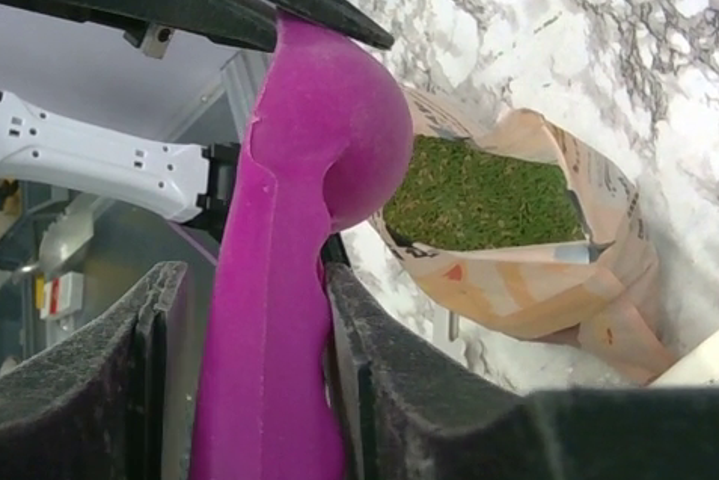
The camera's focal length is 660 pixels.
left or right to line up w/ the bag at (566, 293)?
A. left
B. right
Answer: B
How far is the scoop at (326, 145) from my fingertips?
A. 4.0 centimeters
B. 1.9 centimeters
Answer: A
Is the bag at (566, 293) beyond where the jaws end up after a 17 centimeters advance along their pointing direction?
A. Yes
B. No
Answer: B
